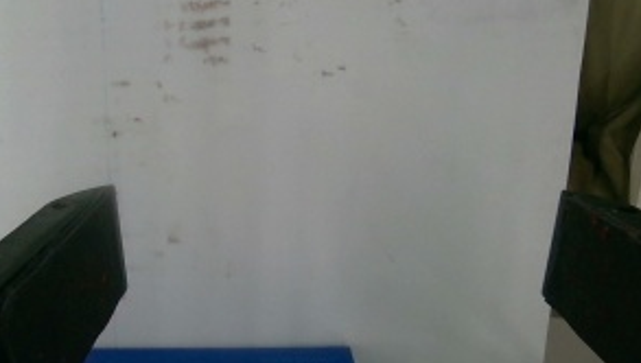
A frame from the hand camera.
Estimate the distance between the camera and pixel (537, 180).
Answer:
32.0 cm
How far is pixel (189, 344) from where the picture was taken?
Answer:
31.1 cm
When you look at this photo, can you tell me which of the two, pixel (580, 272) or pixel (338, 283), is positioned farther away from the camera that took it?
Answer:
Pixel (338, 283)
Could you check if pixel (278, 31) is closer to the camera than 40 cm?
Answer:
Yes
